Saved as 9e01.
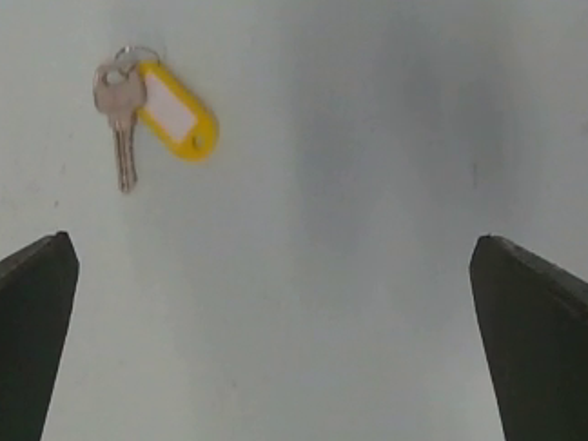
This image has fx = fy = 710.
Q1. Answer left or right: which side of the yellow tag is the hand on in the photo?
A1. right

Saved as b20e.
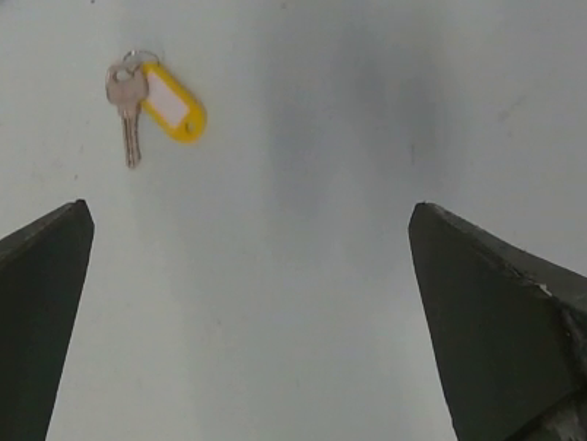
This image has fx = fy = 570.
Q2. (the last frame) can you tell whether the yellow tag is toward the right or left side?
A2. left

